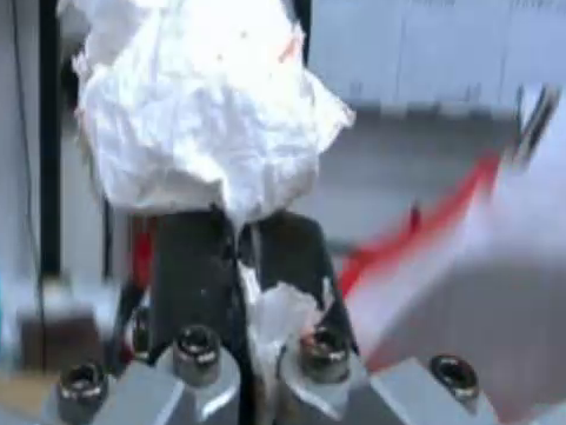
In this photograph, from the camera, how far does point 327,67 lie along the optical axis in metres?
2.64

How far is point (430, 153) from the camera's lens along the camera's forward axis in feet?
9.71

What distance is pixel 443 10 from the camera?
8.782ft

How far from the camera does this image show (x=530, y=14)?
2.76 m

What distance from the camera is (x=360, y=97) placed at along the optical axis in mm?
2682

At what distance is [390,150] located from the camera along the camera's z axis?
115.13 inches

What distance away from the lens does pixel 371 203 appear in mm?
2983

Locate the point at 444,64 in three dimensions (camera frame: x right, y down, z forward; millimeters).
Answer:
(695, -497, 2716)

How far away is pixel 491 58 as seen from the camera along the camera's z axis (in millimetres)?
2755

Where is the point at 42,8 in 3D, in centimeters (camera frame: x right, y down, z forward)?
(-50.9, -32.7, 114.6)

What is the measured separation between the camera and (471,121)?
2.95 meters
